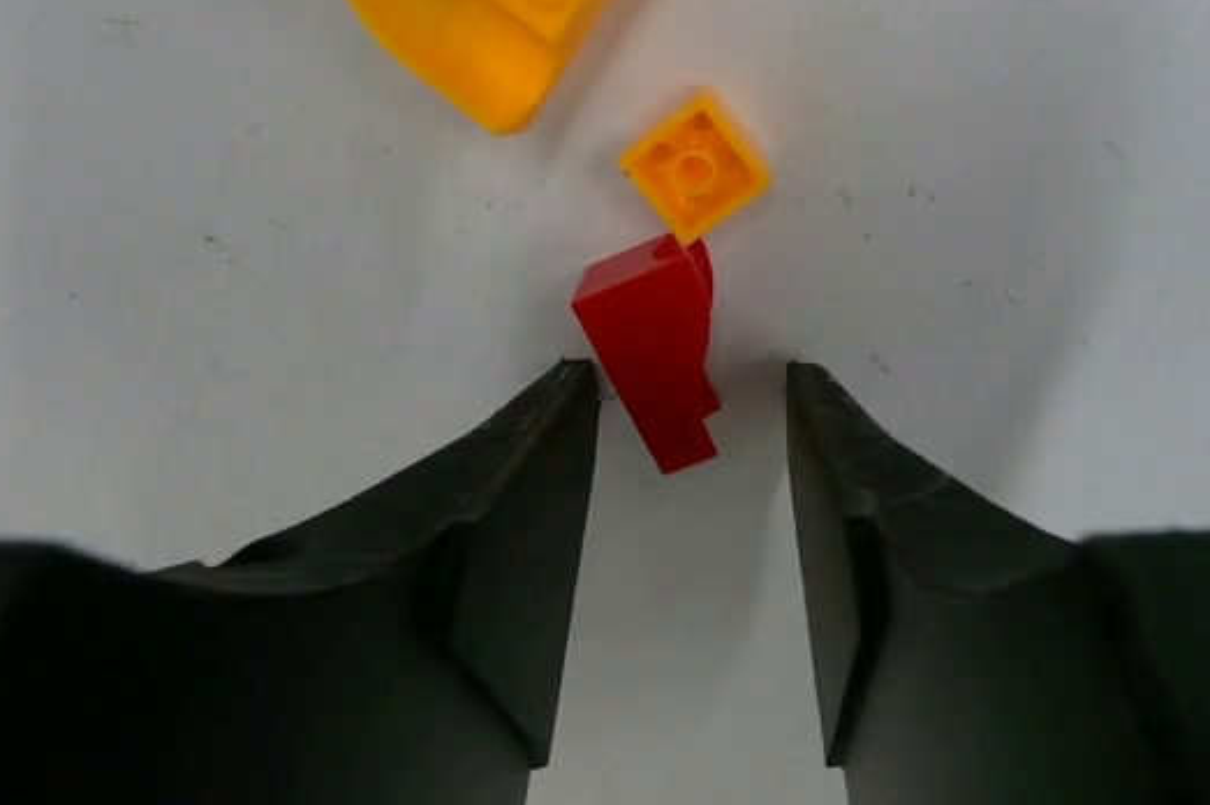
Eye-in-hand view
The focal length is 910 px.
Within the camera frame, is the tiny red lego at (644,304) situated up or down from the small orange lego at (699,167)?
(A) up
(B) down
(B)

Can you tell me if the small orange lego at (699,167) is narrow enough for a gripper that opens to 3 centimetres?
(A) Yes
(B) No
(A)

